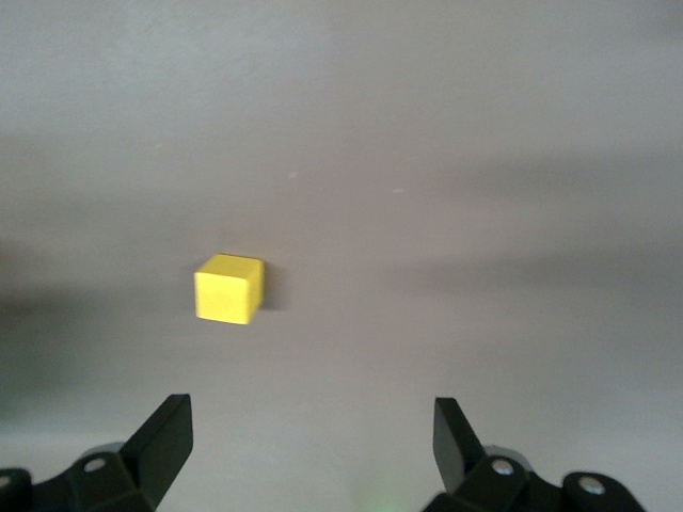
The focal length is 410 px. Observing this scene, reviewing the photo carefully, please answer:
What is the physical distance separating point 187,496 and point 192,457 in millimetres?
77

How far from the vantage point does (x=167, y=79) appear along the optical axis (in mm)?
362

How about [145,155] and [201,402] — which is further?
[201,402]

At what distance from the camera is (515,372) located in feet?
1.434

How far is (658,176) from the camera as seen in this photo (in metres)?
0.351

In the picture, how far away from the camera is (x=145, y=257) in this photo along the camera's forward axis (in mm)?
431

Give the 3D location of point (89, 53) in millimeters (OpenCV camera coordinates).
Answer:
(-225, -180, 361)

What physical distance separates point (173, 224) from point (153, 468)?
33.1cm

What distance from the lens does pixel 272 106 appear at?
36.2 centimetres

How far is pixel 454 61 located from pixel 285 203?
0.191 m

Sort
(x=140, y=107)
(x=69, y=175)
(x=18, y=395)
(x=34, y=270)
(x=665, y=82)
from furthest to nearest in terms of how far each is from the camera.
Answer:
1. (x=18, y=395)
2. (x=34, y=270)
3. (x=69, y=175)
4. (x=140, y=107)
5. (x=665, y=82)

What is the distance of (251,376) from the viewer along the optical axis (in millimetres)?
475

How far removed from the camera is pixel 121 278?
0.444 meters

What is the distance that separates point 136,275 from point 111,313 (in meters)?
0.062

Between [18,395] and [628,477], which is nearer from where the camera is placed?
[628,477]

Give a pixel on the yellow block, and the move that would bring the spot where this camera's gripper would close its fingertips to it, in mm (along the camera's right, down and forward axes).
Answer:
(228, 289), offset (-95, -30, 215)

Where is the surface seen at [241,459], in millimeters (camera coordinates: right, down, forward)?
(-131, 258, 526)

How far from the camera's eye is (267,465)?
0.525m
